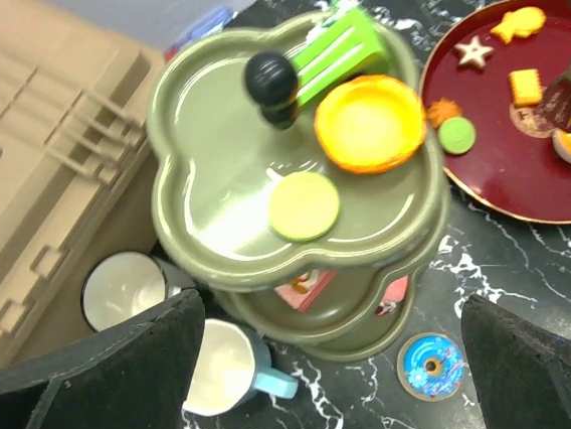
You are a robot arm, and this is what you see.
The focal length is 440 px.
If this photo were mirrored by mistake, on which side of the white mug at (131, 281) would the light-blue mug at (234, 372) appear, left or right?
left
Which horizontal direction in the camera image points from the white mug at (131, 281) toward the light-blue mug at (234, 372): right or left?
right
